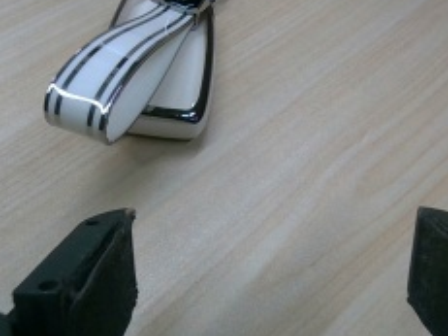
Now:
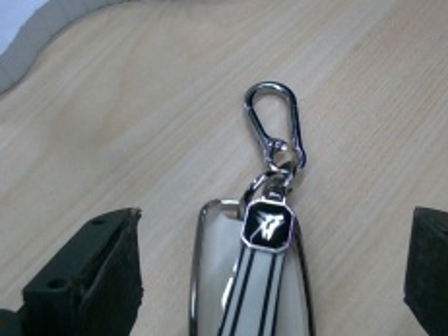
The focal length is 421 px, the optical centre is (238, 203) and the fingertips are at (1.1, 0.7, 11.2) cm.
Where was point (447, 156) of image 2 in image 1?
[354, 3]
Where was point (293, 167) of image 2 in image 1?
out of view
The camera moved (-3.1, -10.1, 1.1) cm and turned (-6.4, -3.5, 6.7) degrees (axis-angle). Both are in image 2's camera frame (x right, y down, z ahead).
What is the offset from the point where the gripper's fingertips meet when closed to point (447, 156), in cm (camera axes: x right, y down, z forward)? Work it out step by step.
Same point in image 1: (354, 3)
Lens distortion: small
Corrected for the turn = (354, 3) rotated by (6.4, 3.5, -6.7) degrees = (361, -78)
Parallax in y = -78 - 156 = -234 px
Pixels from centre = -78 - 203 = -281 px
Depth = (focal length * move down - pixels from centre * move ahead) / parallax = (421 * (-10.1) - (-281) * 1.1) / (-234) = (-4252.1 - (-309.1)) / (-234) = -3943 / (-234) = 16.9 cm
Right of the camera = (x - centre x) * depth / focal length = (447 - 238) * 16.9 / 421 = 8.4 cm
Down from the camera = (y - centre y) * depth / focal length = (156 - 203) * 16.9 / 421 = -1.9 cm
Offset = (right, down, depth) - fingertips = (8.4, -1.9, 16.9) - (1.1, 0.7, 11.2) = (7.3, -2.6, 5.7) cm
Between the fingers? no
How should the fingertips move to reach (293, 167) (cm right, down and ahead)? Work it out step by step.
Same point in image 1: out of view, so can't triangulate
Depth ≈ 15.8 cm
Right of the camera = (x - centre x) * depth / focal length = (293 - 238) * 15.8 / 421 = 2.1 cm
Down from the camera = (y - centre y) * depth / focal length = (167 - 203) * 15.8 / 421 = -1.4 cm
Offset = (right, down, depth) - fingertips = (2.1, -1.4, 15.8) - (1.1, 0.7, 11.2) = (1.0, -2.1, 4.6) cm
Between the fingers? no
